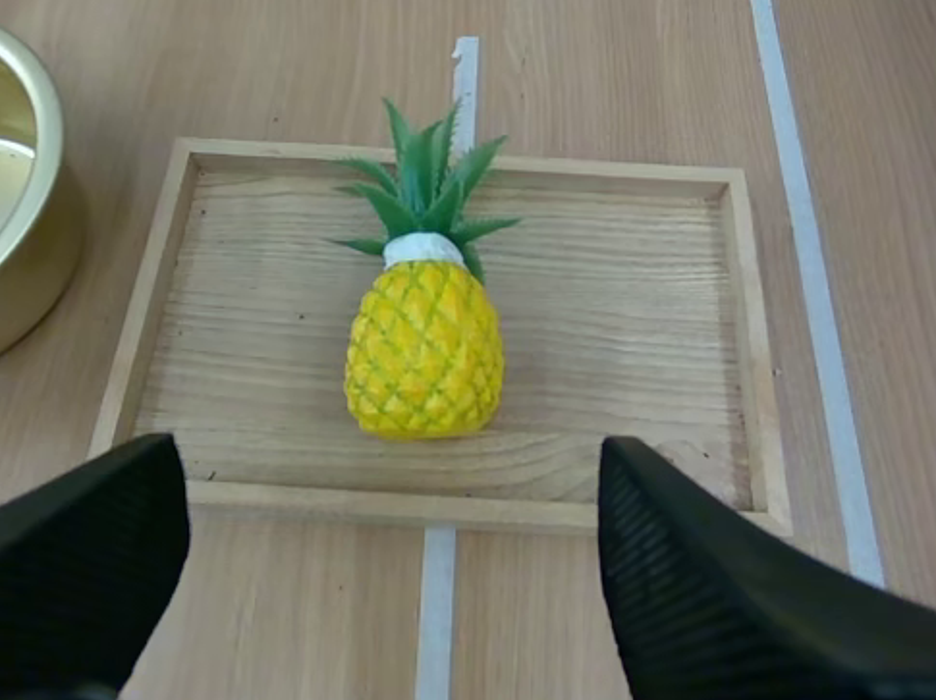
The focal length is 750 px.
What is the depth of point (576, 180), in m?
0.341
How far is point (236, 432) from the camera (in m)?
0.298
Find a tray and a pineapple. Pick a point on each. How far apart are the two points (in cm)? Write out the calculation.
Tray: at (622, 286), depth ~ 33.0 cm
Pineapple: at (425, 363), depth ~ 25.2 cm
Difference across the image ~ 8.5 cm
Depth difference = 33.0 - 25.2 = 7.8 cm
Total distance = sqrt(difference across the image**2 + depth difference**2) = sqrt(8.5**2 + 7.8**2) = 11.5 cm
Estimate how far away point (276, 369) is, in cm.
31.0
